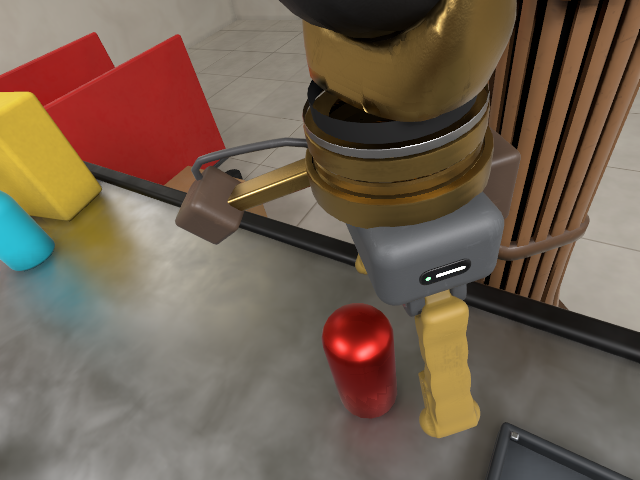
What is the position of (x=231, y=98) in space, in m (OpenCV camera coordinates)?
(-0.752, -1.203, 3.255)

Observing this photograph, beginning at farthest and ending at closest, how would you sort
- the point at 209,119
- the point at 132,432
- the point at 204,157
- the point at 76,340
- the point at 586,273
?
the point at 209,119 → the point at 586,273 → the point at 76,340 → the point at 132,432 → the point at 204,157

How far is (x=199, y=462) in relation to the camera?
13.60 inches

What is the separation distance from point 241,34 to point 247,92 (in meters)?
1.658

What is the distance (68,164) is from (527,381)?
711 mm

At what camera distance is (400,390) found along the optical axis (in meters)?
0.359

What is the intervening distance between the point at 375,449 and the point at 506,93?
1.895 feet

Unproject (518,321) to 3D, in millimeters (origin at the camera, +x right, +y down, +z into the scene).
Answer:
(199, 82, 384)

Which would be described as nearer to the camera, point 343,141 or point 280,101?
point 343,141

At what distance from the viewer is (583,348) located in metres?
0.357

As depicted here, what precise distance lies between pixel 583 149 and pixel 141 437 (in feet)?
2.415

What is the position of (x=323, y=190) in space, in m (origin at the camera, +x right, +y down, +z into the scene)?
(0.001, -0.017, 0.135)

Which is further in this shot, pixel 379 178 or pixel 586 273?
pixel 586 273

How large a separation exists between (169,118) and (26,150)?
1.401 metres

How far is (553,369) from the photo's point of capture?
34.9 centimetres

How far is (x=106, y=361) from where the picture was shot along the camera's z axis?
1.440ft

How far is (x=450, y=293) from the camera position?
15.3 centimetres

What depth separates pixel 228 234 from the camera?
0.166 m

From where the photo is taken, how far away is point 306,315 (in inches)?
17.15

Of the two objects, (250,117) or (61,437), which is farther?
(250,117)

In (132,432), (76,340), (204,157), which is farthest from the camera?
(76,340)

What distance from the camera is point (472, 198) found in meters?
0.131

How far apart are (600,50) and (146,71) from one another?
1723 millimetres
